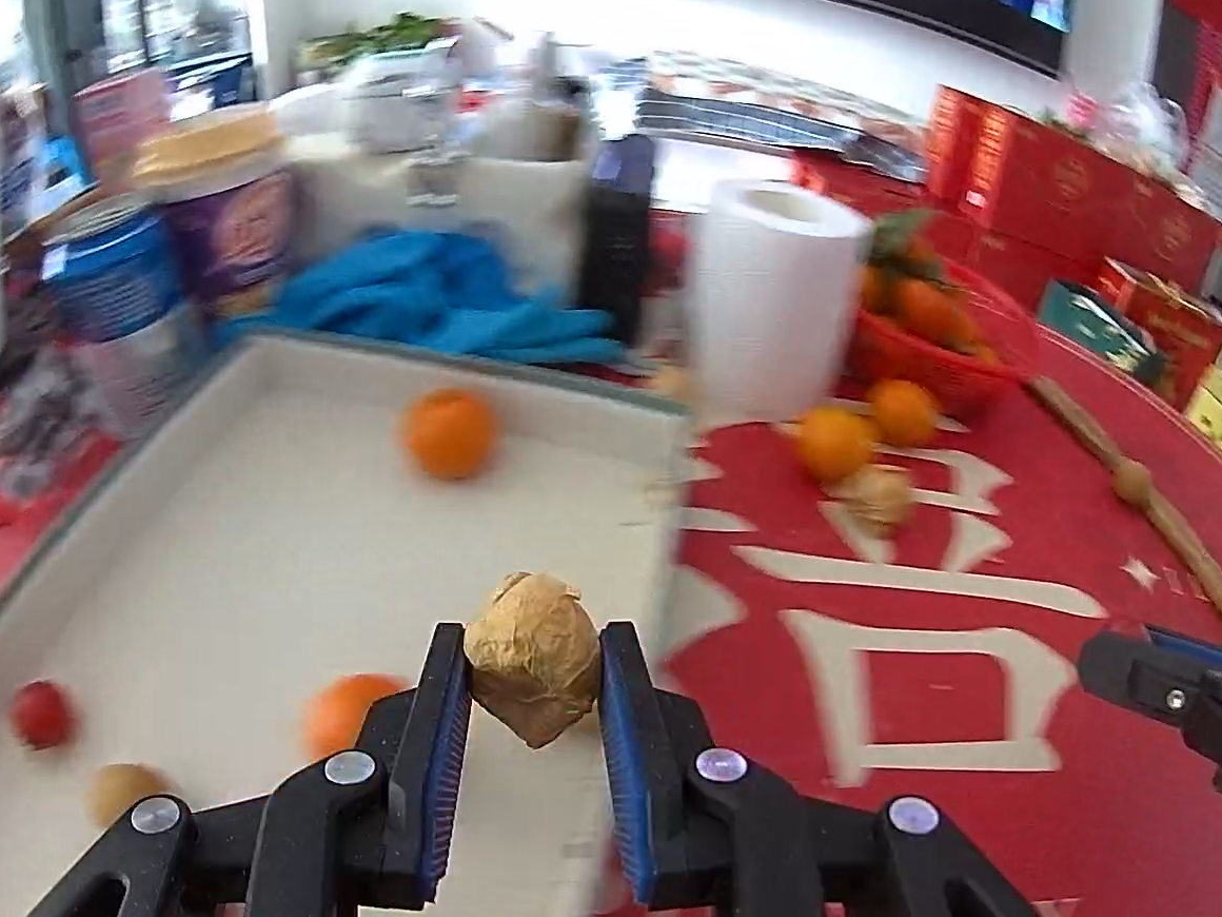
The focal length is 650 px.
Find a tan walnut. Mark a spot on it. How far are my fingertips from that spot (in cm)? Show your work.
Where the fingertips would meet: at (530, 650), depth ≈ 13.1 cm
Tan walnut: at (533, 670), depth ≈ 10.0 cm
Forward = object depth - fingertip depth = 10.0 - 13.1 = -3.1 cm
Right of the fingertips ≈ 0.1 cm
Down from the fingertips ≈ -0.5 cm
Total distance = √(forward² + right² + down²) = √((-3.1)² + 0.1² + (-0.5)²) = 3.1 cm
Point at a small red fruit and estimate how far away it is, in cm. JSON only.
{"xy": [43, 711], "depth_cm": 15.1}
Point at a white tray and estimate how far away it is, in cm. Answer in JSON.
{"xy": [294, 605], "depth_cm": 20.9}
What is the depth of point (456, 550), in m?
0.230
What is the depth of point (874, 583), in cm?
22.3
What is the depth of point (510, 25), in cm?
154.0
